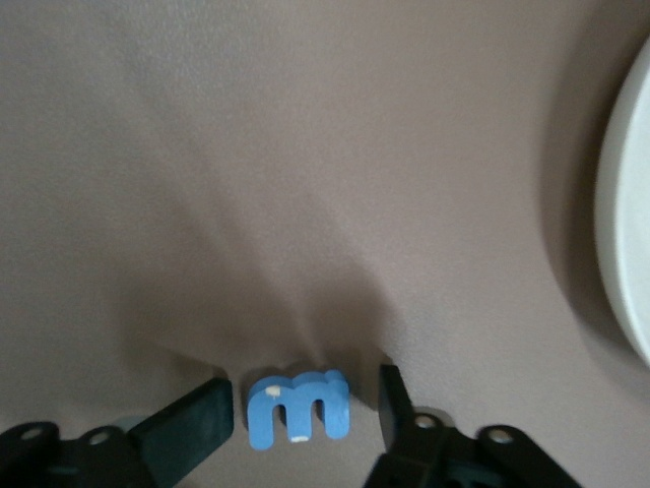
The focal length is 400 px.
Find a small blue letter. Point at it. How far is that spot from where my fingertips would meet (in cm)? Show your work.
Where the fingertips would meet: at (303, 397), depth ≈ 16.4 cm
Small blue letter: at (297, 393), depth ≈ 13.7 cm
Ahead = object depth - fingertip depth = 13.7 - 16.4 = -2.7 cm
Right of the fingertips ≈ -0.1 cm
Down from the fingertips ≈ -1.2 cm
Total distance = sqrt(ahead^2 + right^2 + down^2) = sqrt((-2.7)^2 + (-0.1)^2 + (-1.2)^2) = 3.0 cm
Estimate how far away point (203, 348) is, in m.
0.136
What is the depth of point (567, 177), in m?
0.153
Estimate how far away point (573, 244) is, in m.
0.159
